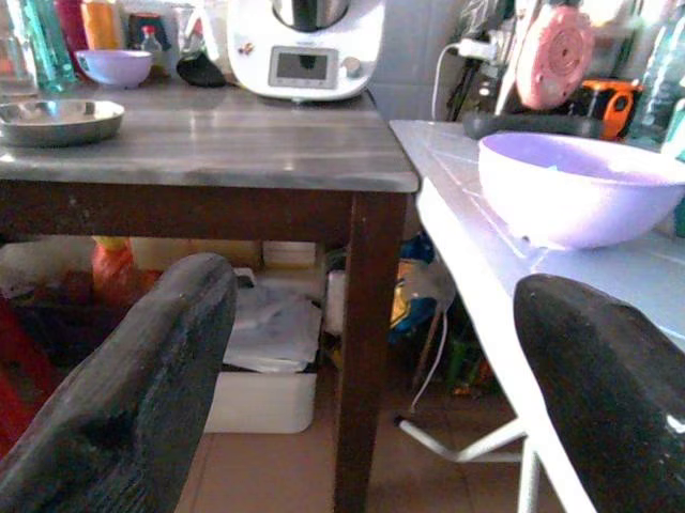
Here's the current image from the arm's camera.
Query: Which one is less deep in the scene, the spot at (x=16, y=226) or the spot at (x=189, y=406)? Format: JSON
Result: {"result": "spot at (x=189, y=406)"}
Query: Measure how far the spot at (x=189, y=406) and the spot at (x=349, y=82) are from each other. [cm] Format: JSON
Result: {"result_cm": 78.0}
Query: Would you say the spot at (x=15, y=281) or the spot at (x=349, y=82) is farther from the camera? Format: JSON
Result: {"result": "spot at (x=15, y=281)"}
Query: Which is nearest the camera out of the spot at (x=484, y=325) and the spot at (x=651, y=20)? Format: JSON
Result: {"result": "spot at (x=484, y=325)"}
